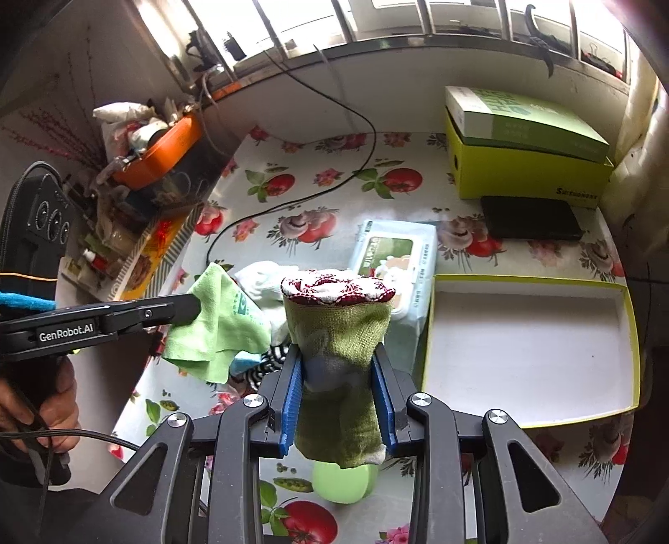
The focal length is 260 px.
How much distance separates the camera from the rolled green sock?
=> 10.6 cm
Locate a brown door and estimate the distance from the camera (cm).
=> brown door not visible
How far from the camera would you say the spot at pixel (x=443, y=261) is?
=> 30.1 cm
The spot at pixel (x=375, y=232) closer than the spot at pixel (x=300, y=364)? Reply YES or NO.
=> NO
